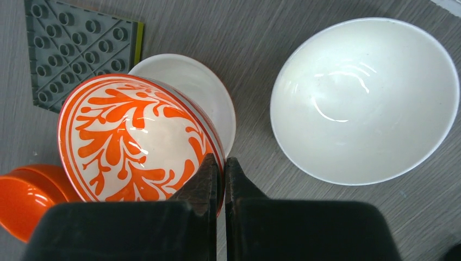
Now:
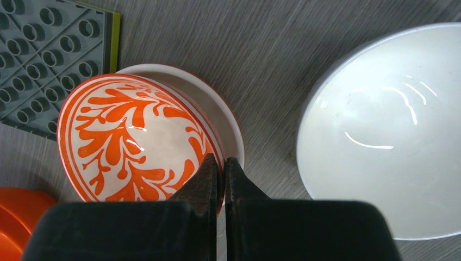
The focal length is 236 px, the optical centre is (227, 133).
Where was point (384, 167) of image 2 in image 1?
[349, 137]
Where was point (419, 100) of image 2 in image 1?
[372, 82]
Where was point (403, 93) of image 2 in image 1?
[359, 76]
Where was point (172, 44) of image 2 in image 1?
[182, 45]
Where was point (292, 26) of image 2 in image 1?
[273, 29]
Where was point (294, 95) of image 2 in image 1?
hidden
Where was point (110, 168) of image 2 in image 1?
moved
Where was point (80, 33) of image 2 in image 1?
[113, 38]
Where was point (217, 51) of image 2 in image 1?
[216, 50]
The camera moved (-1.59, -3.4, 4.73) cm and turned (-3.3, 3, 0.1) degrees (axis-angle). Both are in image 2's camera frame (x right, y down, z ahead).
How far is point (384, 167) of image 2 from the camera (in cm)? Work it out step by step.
Same point in image 1: (349, 137)
Lens distortion: small
Corrected for the turn = (349, 137) rotated by (3.3, -3, -0.1) degrees = (334, 123)
Parallax in x = 334 - 384 = -50 px
Pixels from centre = 334 - 227 = 107 px
Depth = (focal length * move right - pixels from centre * move ahead) / parallax = (236 * (-1.59) - 107 * 4.73) / (-50) = (-375.24 - 506.11) / (-50) = -881.35 / (-50) = 17.6 cm
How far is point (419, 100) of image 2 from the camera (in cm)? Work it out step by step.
Same point in image 1: (372, 82)
Lens distortion: small
Corrected for the turn = (372, 82) rotated by (3.3, -3, -0.1) degrees = (357, 69)
Parallax in x = 357 - 419 = -62 px
Pixels from centre = 357 - 227 = 130 px
Depth = (focal length * move right - pixels from centre * move ahead) / parallax = (236 * (-1.59) - 130 * 4.73) / (-62) = (-375.24 - 614.9) / (-62) = -990.14 / (-62) = 16.0 cm
